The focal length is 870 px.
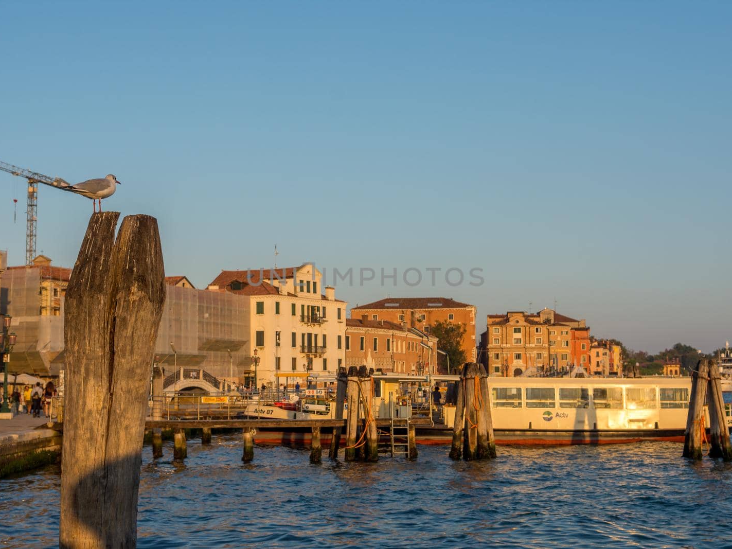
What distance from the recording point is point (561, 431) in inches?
1435

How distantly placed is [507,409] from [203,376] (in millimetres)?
32350

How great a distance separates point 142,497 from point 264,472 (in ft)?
20.9

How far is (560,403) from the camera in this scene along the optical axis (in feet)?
120

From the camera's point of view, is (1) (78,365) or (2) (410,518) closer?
(1) (78,365)

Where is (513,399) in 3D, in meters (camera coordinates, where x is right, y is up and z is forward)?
(6.19, -5.24, 36.58)

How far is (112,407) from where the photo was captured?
587 cm

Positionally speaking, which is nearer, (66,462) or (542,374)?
(66,462)

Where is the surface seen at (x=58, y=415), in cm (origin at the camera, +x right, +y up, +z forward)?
(-1028, -474, 2908)

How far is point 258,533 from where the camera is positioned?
1824 cm

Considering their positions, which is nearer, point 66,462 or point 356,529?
point 66,462

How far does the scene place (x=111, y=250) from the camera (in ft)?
20.1

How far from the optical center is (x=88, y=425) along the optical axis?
5.86m

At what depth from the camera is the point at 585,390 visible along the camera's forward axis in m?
36.6

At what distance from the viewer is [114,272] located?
6.01 metres

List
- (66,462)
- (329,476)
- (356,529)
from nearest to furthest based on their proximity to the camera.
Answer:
(66,462) < (356,529) < (329,476)

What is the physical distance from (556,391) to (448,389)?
21.9 feet

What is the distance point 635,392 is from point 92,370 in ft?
112

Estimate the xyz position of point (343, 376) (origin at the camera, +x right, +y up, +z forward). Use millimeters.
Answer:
(-900, -4144, 35373)

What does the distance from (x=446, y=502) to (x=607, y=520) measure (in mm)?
4141

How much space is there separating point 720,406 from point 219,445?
2148 centimetres

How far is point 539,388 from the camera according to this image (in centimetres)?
3655

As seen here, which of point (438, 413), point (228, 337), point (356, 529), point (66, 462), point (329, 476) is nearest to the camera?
point (66, 462)
